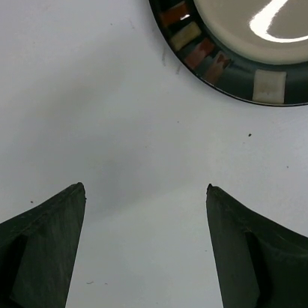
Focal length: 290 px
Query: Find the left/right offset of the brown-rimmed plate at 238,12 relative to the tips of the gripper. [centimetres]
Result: Right: 7.2 centimetres.
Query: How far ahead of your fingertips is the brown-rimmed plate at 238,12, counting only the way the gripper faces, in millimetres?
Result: 156 millimetres.
